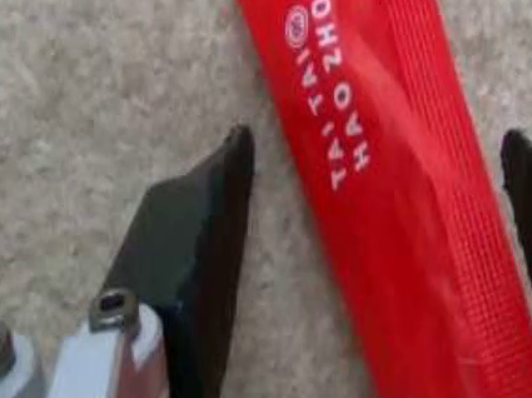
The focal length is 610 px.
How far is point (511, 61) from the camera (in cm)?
16.9
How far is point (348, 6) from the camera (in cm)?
14.2
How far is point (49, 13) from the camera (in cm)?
14.5
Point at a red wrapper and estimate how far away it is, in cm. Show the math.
Location: (409, 235)
Edge pixels: (330, 266), (500, 212)
Size in the image = √((500 − 330)² + (266 − 212)²) = 178 px
Physical size ≈ 4.1 cm
Depth = focal length × physical size / size in the image = 610 × 4.1 / 178 = 14.1 cm
